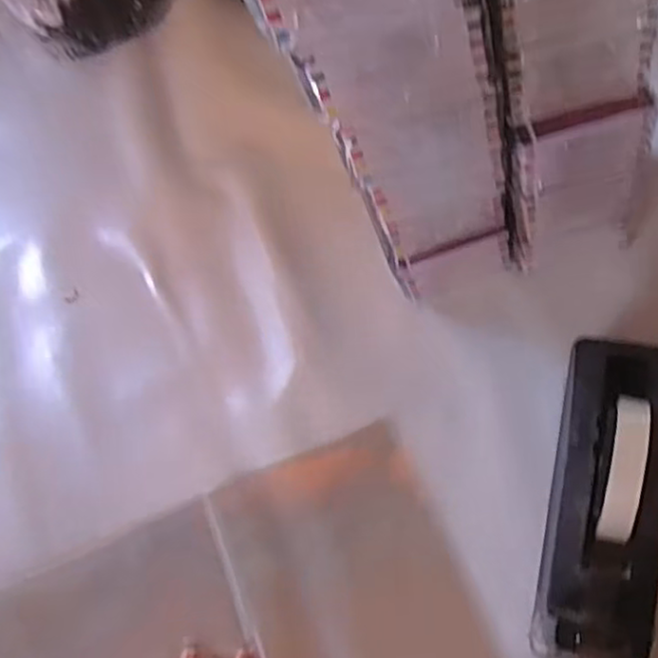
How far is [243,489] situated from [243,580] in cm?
6.7

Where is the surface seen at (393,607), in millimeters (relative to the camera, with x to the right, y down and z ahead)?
(49, 201, 490)

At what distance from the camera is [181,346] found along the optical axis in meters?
0.605

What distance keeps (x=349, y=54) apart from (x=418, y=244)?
7.60 inches

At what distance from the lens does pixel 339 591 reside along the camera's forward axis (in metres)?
0.503

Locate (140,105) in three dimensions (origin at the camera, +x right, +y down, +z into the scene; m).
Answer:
(-0.165, -0.206, 0.716)

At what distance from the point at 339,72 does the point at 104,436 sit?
1.188 feet

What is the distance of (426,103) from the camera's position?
0.377 meters

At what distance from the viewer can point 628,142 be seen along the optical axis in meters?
0.434

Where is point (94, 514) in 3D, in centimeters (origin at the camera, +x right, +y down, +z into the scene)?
(-16.8, 14.1, 56.2)

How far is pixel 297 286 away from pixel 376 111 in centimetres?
24.5

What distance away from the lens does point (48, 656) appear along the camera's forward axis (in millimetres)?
523

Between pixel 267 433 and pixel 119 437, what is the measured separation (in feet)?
0.385

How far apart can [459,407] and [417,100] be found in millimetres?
249

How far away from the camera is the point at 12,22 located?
72.6 cm

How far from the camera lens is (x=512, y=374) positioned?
526mm

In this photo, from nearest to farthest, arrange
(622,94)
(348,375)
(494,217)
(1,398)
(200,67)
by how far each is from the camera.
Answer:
(622,94)
(494,217)
(348,375)
(1,398)
(200,67)

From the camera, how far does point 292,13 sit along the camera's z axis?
0.314 m

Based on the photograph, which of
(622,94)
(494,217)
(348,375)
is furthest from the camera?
(348,375)

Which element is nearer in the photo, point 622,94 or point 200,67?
point 622,94

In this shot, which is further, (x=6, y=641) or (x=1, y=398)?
(x=1, y=398)

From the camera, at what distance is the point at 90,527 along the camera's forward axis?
0.558 metres

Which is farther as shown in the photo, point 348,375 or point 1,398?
point 1,398
